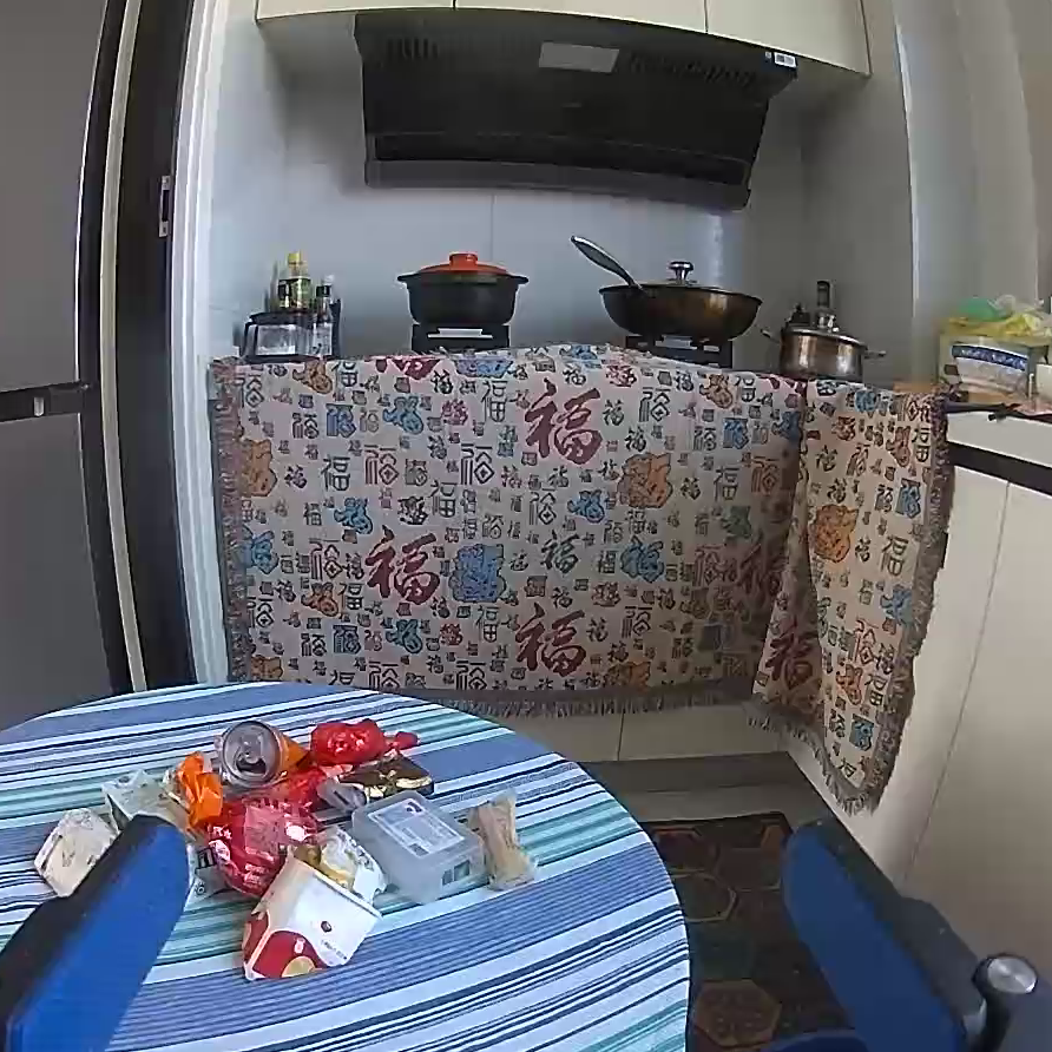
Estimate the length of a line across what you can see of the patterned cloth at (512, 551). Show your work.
Real size ≈ 57.3 cm
Endpoints: (506, 352), (518, 712)
Size in the image = √((518 - 506)² + (712 - 352)²) = 360 px
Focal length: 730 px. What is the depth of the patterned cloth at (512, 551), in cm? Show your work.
Distance from the camera = focal length · real size / size in the image = 730 · 57.3 / 360 = 116.2 cm
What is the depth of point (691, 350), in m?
1.274
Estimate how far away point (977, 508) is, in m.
0.725
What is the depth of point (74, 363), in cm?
95.6
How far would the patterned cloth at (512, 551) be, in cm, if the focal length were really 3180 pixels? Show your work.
Distance from the camera = focal length · real size / size in the image = 3180 · 57.3 / 360 = 506.1 cm
